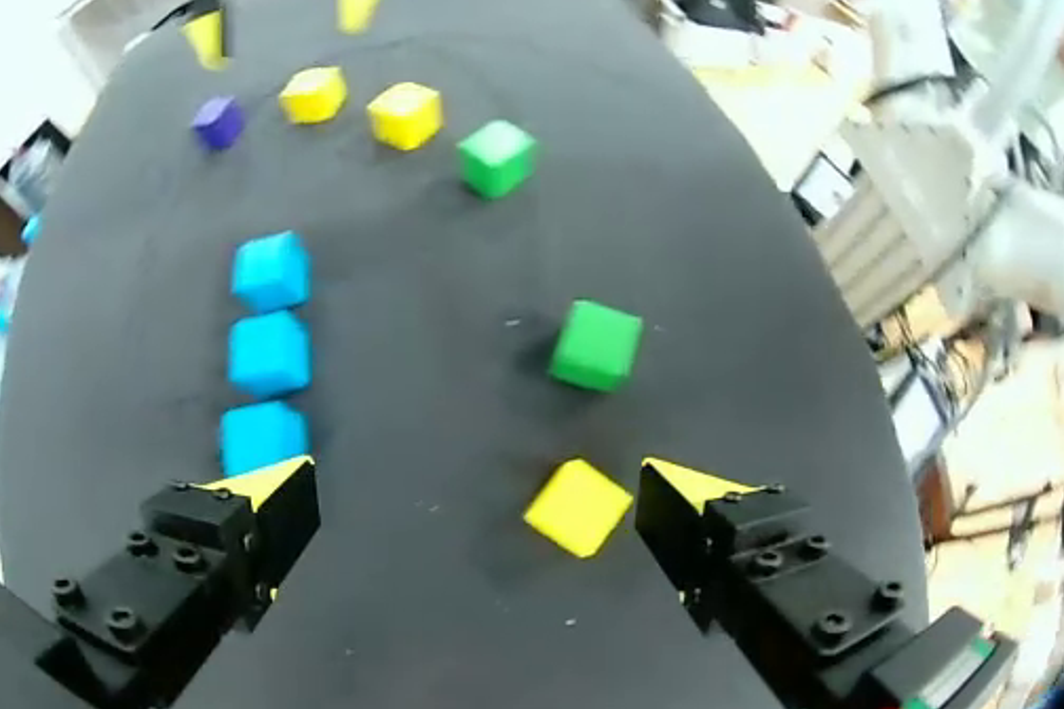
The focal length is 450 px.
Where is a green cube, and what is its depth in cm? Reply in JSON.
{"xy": [598, 336], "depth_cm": 19.1}
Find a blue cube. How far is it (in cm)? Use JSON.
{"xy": [260, 435], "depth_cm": 17.7}
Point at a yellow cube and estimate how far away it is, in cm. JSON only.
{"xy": [579, 505], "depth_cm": 15.9}
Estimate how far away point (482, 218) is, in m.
0.26
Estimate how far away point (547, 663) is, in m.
0.15
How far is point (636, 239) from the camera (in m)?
0.25
